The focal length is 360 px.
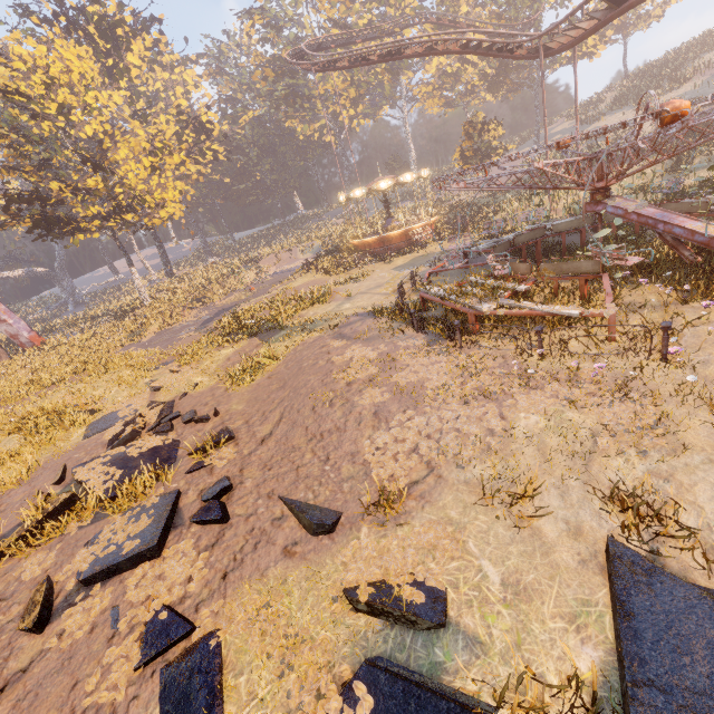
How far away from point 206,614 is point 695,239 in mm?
13091

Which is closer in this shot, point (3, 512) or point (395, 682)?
point (395, 682)

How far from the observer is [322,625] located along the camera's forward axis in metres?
4.23

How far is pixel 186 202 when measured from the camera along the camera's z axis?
2685 inches

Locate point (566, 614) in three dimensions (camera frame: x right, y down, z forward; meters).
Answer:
(2.16, 2.65, 3.68)

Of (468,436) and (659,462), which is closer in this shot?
(659,462)

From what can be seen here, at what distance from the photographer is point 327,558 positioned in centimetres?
503

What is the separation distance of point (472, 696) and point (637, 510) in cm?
271

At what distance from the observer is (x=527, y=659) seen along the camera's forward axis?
343cm

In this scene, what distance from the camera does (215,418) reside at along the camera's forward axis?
1005cm

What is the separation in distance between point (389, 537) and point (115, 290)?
77.6 m

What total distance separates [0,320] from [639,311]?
128 feet

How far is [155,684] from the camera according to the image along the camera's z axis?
13.6 ft

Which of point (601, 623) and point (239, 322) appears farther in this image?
point (239, 322)

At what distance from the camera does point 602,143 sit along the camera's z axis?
36.1 m

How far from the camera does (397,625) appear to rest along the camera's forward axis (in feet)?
13.2

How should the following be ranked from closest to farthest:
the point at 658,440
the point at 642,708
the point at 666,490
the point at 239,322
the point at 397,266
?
the point at 642,708 → the point at 666,490 → the point at 658,440 → the point at 239,322 → the point at 397,266

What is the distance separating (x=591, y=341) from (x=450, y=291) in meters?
4.47

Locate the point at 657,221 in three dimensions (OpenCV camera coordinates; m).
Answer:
(8.21, -3.70, 9.75)

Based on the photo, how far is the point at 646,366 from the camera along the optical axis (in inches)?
253

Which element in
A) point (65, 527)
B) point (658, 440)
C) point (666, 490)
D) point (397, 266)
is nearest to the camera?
point (666, 490)

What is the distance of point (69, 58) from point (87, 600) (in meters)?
33.0

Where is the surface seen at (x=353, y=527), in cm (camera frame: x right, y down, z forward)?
(-6, 257, 540)
